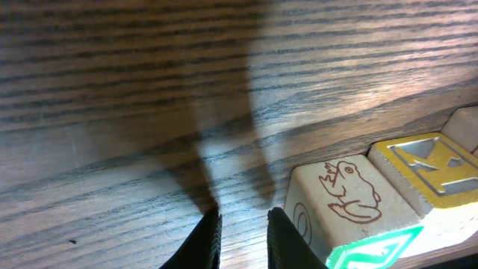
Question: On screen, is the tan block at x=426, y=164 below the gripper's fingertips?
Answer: No.

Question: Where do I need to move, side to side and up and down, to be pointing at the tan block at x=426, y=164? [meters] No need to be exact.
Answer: Right by 0.06 m, then up by 0.03 m.

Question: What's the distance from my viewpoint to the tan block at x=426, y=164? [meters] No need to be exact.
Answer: 0.08 m.

